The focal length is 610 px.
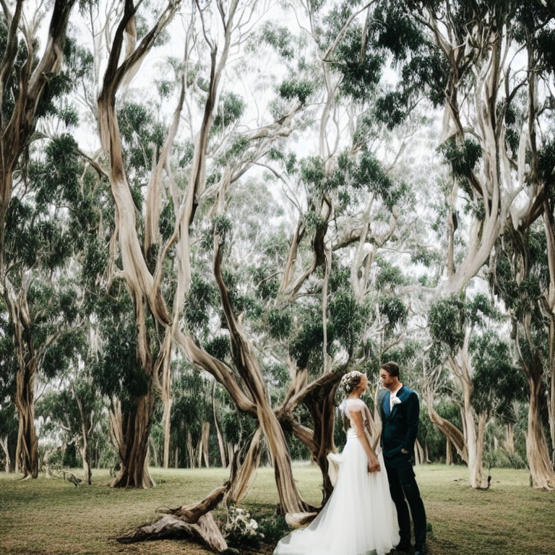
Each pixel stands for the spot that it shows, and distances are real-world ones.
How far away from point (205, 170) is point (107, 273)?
8.10ft

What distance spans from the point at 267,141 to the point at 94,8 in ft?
10.6

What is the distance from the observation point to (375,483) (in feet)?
12.5

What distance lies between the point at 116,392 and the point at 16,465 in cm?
471

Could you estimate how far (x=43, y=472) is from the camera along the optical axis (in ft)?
38.6

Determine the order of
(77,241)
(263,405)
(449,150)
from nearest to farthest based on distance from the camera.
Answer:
(263,405) < (449,150) < (77,241)

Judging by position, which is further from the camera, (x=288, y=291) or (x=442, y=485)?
(x=442, y=485)

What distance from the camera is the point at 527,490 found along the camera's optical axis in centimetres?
950

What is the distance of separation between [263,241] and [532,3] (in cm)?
601

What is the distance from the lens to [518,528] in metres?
5.97

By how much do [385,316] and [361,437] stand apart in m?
4.65

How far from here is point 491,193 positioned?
28.9 feet

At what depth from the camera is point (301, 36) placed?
988 cm

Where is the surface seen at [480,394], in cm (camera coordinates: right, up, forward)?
(365, -211, 1093)

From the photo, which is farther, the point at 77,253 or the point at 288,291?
the point at 77,253

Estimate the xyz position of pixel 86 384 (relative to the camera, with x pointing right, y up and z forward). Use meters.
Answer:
(-3.45, -1.93, 10.98)

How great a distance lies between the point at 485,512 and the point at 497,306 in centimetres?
576

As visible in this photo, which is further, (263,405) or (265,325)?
(265,325)

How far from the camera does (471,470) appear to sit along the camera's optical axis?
1024 cm

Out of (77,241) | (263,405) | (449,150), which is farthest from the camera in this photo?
(77,241)

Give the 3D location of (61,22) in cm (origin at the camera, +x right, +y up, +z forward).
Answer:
(-283, 334, 794)

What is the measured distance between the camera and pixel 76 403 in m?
11.8

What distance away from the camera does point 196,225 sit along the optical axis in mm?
10289
